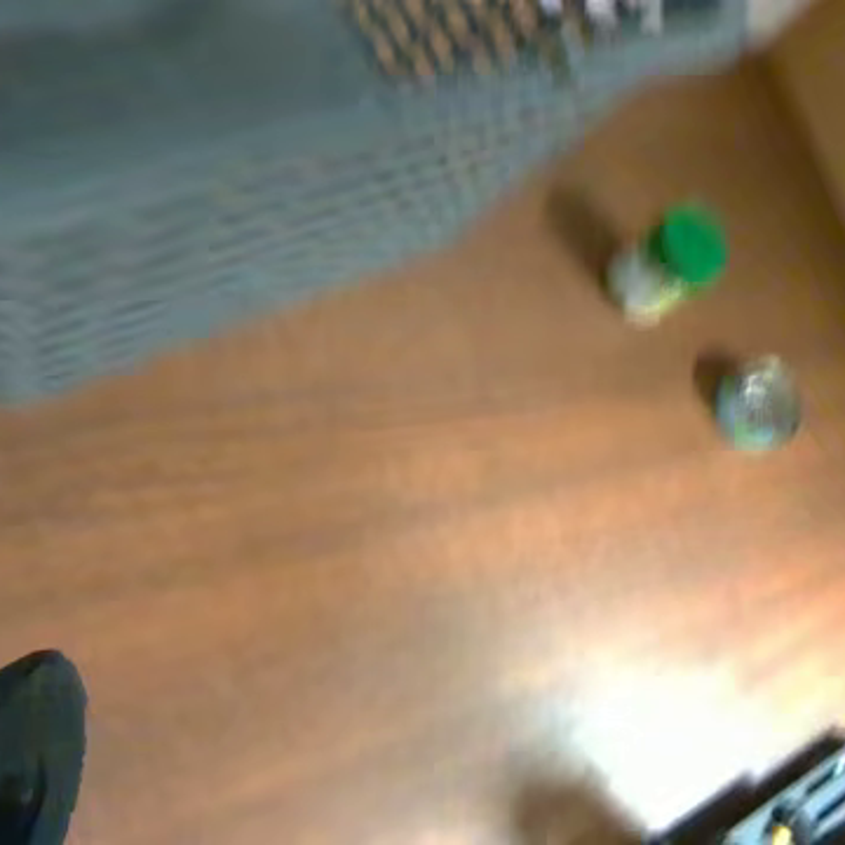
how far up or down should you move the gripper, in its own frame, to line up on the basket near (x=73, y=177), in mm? Shift 45 mm up.
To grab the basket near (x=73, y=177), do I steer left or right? Left for the basket near (x=73, y=177).
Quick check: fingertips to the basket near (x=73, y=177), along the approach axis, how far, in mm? About 121 mm.
